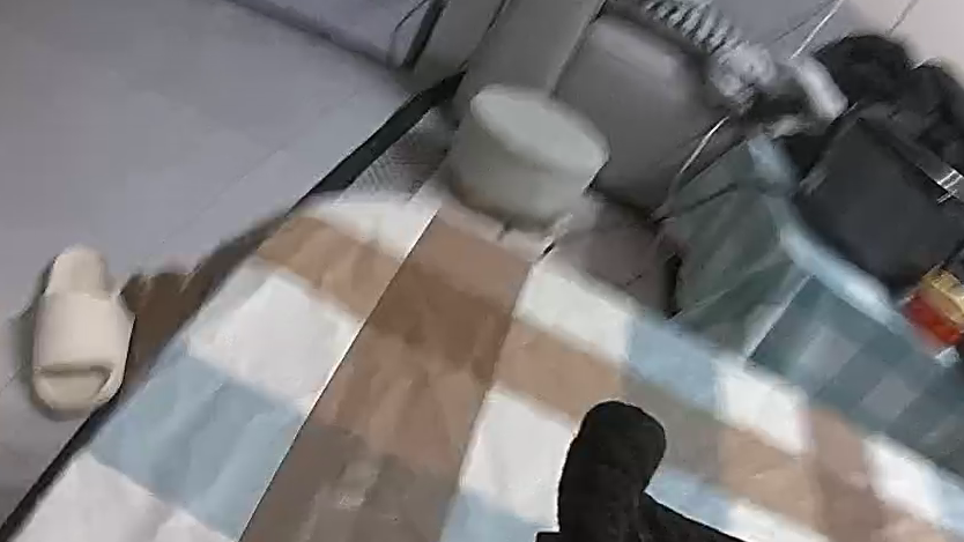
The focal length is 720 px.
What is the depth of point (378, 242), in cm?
40.8
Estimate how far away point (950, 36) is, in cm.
237.1
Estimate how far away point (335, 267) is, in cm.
37.5
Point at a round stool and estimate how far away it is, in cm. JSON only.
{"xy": [527, 157], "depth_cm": 140.1}
